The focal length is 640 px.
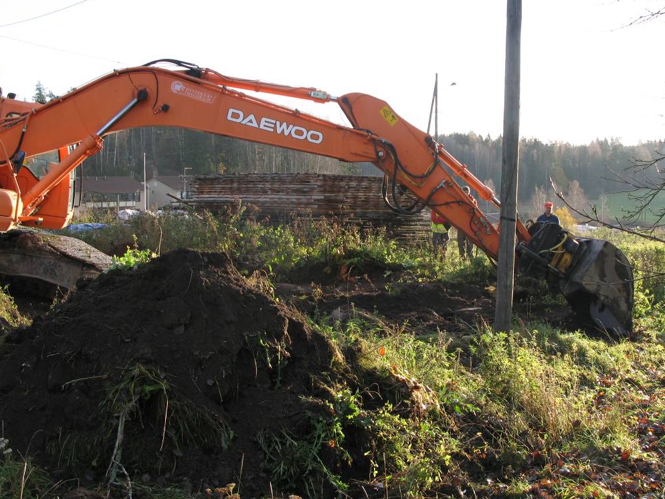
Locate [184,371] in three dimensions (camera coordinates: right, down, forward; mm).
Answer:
(-1022, 843, 4517)

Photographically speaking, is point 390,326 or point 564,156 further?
point 564,156

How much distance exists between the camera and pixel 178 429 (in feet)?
14.2

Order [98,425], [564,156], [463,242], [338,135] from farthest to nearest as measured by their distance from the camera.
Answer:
[564,156] > [463,242] > [338,135] > [98,425]

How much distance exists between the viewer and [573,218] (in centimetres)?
2877

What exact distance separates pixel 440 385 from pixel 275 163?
4310cm

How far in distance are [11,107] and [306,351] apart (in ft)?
22.9

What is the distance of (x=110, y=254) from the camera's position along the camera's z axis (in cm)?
1522

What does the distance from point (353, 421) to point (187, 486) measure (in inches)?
49.5

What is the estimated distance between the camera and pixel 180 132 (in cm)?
6322

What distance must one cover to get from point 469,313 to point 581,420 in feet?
13.8

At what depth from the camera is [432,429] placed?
16.8ft

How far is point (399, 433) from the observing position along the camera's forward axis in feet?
15.7

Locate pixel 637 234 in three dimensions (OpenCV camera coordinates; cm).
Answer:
(201, -10, 415)

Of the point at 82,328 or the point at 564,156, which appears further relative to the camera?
the point at 564,156

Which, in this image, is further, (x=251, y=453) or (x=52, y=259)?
(x=52, y=259)

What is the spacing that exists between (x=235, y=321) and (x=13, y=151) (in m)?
5.84

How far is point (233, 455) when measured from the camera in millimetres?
4308

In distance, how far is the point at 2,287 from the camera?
28.1ft

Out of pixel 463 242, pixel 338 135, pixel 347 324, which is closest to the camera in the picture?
pixel 347 324

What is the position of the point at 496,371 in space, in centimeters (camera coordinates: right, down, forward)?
(164, 122, 638)

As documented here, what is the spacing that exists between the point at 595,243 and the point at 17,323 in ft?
24.1

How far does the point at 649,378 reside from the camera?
7173 mm
